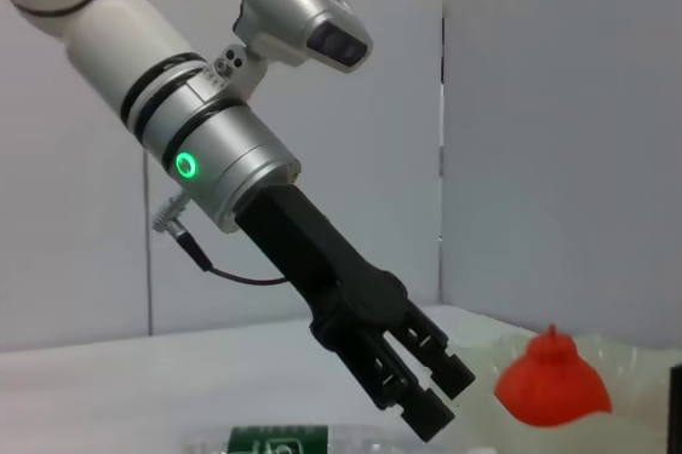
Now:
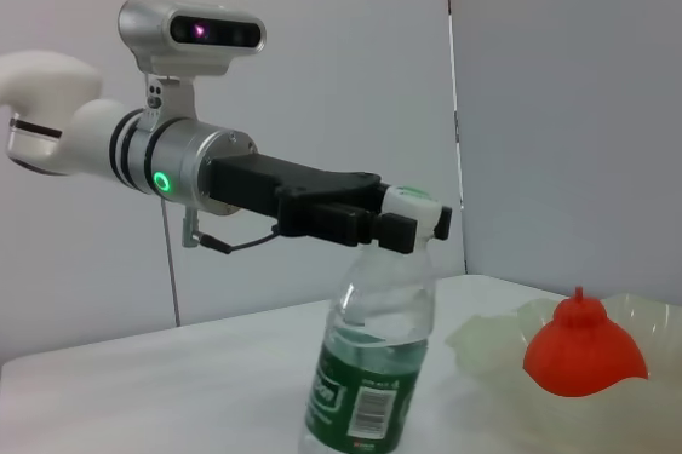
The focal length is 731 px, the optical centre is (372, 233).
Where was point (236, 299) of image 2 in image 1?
[213, 310]
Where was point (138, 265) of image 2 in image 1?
[119, 269]
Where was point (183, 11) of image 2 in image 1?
moved
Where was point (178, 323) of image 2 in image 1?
[151, 331]
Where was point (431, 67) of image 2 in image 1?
[422, 99]
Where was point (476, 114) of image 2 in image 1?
[462, 149]
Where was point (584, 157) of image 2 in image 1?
[563, 200]
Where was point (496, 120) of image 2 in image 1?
[480, 156]
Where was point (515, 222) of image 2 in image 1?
[492, 256]
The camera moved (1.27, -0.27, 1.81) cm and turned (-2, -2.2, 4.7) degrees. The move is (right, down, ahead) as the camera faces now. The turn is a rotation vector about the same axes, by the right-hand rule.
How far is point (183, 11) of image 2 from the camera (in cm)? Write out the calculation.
Same point in image 1: it moved, so can't triangulate
Depth ≈ 43.2 cm
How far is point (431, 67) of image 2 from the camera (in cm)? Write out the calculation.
Same point in image 1: (422, 99)
Lens distortion: small
With the camera's turn undone = (422, 99) rotated by (2, 2.2, -4.7) degrees = (438, 67)
Parallax in x = 438 - 431 = 7 px, too small to triangulate
Depth ≈ 99.3 cm
